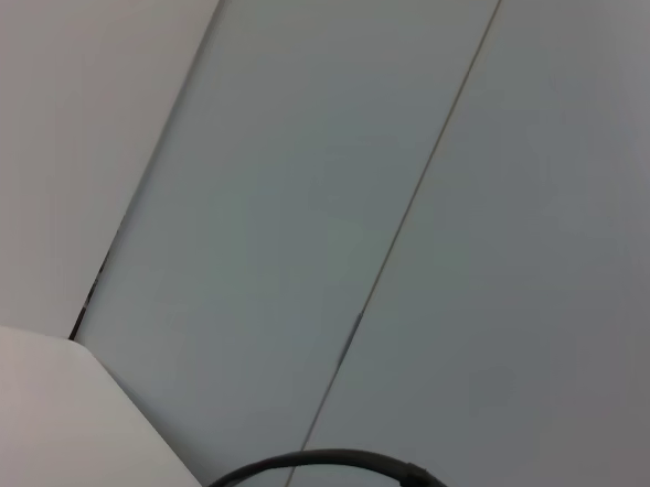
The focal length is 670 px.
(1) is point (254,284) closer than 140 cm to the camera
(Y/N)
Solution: Y.
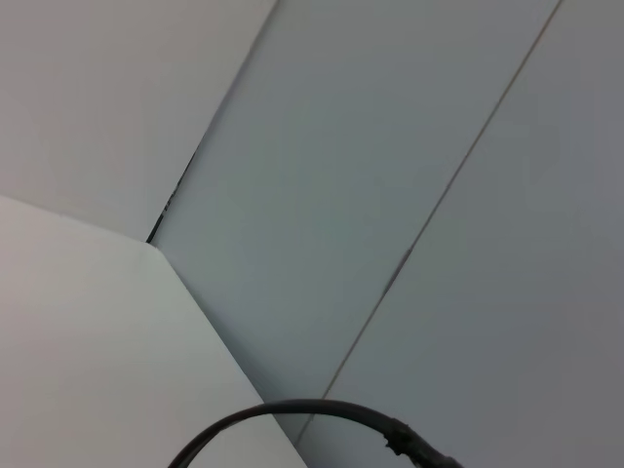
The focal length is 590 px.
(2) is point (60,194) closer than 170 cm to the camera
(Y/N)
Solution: Y.
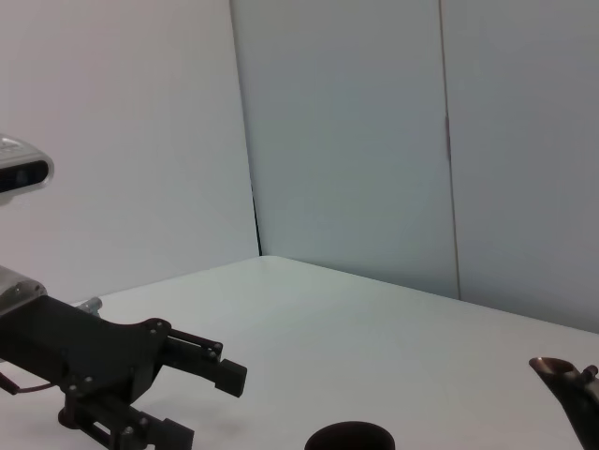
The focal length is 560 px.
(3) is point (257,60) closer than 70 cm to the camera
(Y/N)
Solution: N.
